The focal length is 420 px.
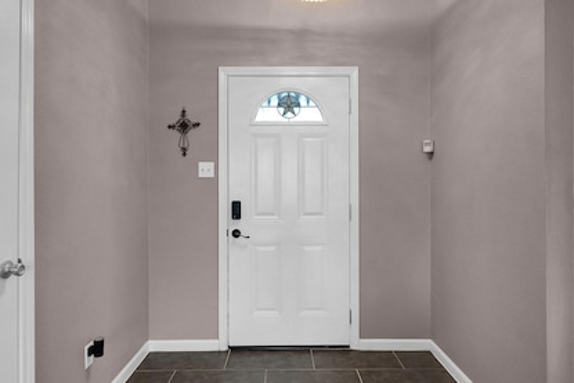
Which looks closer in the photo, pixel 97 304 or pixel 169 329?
pixel 97 304

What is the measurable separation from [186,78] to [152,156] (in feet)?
2.05

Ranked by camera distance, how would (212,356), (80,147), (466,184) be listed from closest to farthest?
(80,147) < (466,184) < (212,356)

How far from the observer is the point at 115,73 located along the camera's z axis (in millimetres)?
2449

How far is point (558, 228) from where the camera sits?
1713 mm

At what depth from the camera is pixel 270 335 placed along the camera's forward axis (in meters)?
3.12

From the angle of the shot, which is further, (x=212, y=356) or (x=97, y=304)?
(x=212, y=356)

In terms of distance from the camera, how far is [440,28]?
9.42 feet

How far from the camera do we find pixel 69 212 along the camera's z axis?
6.21ft

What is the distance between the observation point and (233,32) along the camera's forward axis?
10.1ft

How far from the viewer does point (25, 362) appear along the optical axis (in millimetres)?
1559

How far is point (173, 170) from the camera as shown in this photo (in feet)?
10.1

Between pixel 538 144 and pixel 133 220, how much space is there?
231 centimetres

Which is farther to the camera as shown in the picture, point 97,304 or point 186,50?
point 186,50

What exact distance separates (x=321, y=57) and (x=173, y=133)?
1.22 m

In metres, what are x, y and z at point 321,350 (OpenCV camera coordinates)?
(0.25, 1.16, 3.08)

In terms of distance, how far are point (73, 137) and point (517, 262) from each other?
2119mm

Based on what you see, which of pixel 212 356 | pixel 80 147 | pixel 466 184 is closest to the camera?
pixel 80 147

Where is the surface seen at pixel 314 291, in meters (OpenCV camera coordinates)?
(0.20, 0.74, 3.13)

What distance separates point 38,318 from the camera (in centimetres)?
166

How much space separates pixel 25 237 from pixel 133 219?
3.93ft

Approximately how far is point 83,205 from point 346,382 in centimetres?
182

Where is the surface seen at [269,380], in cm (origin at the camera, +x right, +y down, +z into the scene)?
(-11, 116, 258)
